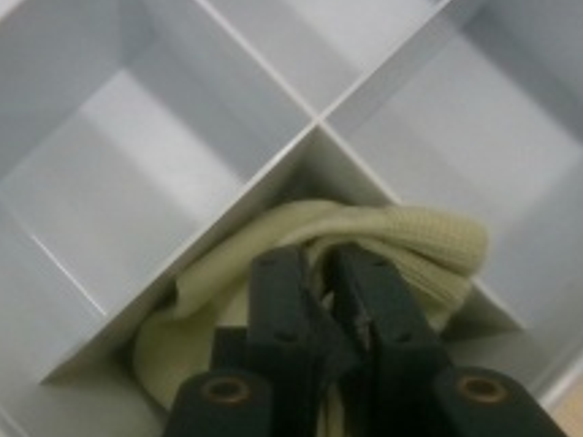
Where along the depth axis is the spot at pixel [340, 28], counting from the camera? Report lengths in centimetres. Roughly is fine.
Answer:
18 cm, roughly.
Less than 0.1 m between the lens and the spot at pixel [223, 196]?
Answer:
No.
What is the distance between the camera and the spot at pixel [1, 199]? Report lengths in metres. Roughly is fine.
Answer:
0.17 m, roughly.
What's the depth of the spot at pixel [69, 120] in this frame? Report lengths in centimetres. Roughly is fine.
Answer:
Estimated at 17 cm.
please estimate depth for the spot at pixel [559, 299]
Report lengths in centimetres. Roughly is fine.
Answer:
It's 12 cm away.
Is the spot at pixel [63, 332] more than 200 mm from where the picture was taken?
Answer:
No.
